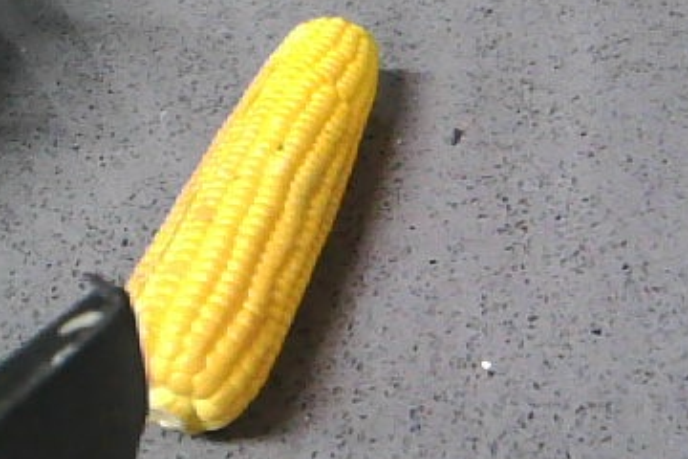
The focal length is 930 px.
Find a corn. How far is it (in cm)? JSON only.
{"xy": [216, 285], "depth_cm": 27.0}
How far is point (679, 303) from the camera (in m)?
0.302
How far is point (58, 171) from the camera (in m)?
0.369
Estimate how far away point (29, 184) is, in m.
0.366
